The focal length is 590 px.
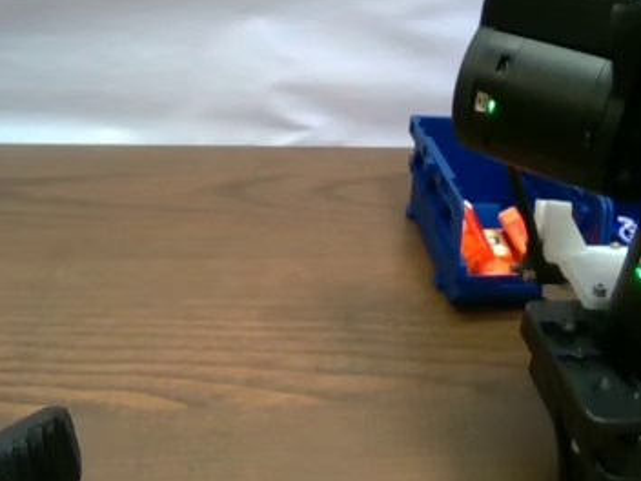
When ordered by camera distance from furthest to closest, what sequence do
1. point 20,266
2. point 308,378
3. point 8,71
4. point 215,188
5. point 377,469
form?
point 8,71 > point 215,188 > point 20,266 > point 308,378 > point 377,469

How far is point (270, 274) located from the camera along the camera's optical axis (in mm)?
431

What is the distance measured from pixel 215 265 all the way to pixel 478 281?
7.46 inches

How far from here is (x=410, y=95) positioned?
0.600 meters

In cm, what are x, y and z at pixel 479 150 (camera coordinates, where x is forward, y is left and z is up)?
(20.9, -5.7, 3.2)

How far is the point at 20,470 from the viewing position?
0.088 m

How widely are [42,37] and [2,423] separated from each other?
387 millimetres

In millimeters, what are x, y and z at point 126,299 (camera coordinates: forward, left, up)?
(402, 129, -39)

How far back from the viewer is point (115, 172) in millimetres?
563

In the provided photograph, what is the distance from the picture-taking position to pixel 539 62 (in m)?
0.187

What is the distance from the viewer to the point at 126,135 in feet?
2.016

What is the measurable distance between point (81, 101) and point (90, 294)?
0.268 m

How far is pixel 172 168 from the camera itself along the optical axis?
1.886 ft

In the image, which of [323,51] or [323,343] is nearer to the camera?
[323,343]

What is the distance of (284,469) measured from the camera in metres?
0.293

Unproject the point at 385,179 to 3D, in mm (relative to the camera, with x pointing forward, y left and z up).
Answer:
(568, -63, 59)

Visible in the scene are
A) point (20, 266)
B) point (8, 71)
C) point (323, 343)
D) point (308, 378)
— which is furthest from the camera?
point (8, 71)

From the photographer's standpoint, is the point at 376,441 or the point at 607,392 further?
the point at 376,441

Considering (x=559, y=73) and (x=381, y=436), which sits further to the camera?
(x=381, y=436)

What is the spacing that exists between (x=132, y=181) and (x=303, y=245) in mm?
188

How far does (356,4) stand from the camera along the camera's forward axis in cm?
55.1

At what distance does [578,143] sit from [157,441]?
24.5cm

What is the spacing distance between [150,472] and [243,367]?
81mm
